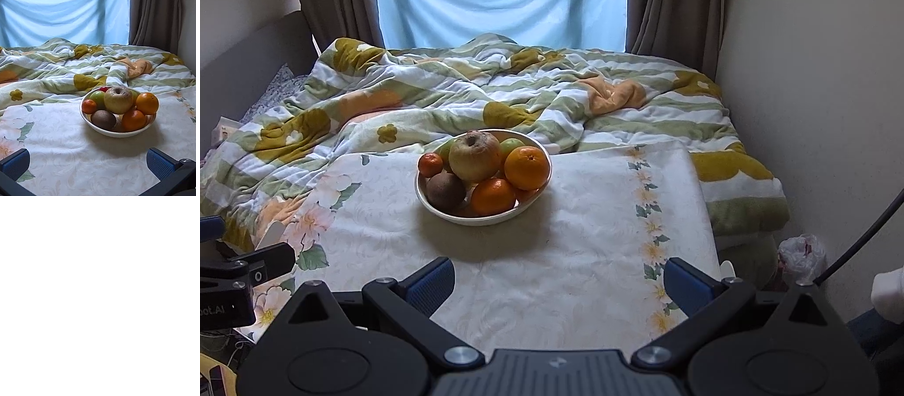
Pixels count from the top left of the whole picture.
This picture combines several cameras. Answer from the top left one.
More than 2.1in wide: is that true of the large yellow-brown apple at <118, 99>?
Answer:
Yes.
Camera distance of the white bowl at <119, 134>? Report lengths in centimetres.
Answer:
38.1cm.
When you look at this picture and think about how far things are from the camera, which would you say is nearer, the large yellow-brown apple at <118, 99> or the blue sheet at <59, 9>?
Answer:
The large yellow-brown apple.
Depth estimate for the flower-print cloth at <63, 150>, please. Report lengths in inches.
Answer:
15.4in.
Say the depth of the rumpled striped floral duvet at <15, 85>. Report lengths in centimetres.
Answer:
86.4cm.
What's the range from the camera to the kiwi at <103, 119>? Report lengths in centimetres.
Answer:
40.8cm.
